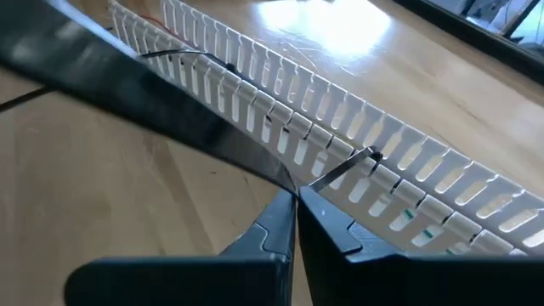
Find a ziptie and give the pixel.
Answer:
(341, 171)

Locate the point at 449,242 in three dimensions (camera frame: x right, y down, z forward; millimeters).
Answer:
(94, 47, 145)

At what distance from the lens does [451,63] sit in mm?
350

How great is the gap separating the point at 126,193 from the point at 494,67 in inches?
17.78

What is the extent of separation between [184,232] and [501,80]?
408 mm

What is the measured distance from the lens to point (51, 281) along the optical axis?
0.429 feet

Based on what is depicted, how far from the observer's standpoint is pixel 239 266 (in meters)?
0.033

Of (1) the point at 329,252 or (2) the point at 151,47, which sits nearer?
(1) the point at 329,252

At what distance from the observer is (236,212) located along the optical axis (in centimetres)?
16.9

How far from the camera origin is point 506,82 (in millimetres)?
339

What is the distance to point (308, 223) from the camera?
0.272ft

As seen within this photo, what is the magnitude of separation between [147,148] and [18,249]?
86mm

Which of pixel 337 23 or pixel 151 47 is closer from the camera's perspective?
pixel 151 47

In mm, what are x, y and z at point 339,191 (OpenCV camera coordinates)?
(42, 23, 172)

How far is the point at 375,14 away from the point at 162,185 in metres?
0.408

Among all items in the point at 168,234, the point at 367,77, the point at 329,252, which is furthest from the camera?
the point at 367,77

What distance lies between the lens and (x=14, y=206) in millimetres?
151

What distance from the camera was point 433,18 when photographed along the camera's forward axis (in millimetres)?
428
